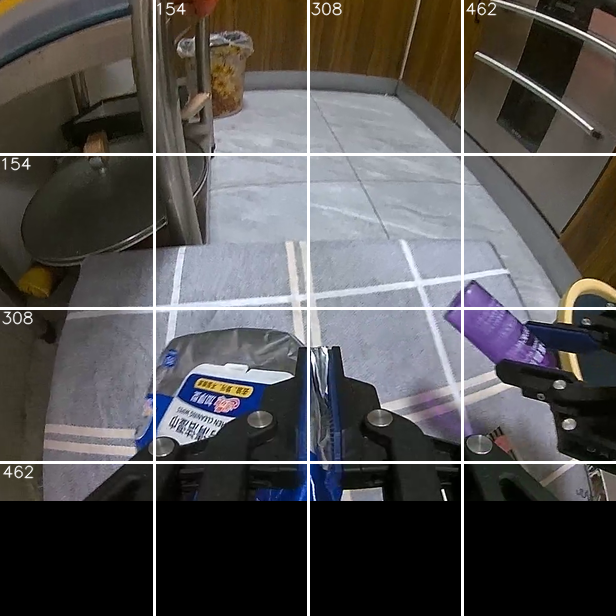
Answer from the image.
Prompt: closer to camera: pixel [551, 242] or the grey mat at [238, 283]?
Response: grey mat at [238, 283]

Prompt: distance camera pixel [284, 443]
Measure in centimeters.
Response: 6.8

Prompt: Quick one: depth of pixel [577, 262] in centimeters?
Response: 56.0

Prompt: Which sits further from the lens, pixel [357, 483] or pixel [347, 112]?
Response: pixel [347, 112]

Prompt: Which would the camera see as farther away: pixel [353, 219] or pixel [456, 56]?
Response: pixel [456, 56]

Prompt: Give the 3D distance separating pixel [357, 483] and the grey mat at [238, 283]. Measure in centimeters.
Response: 25.0

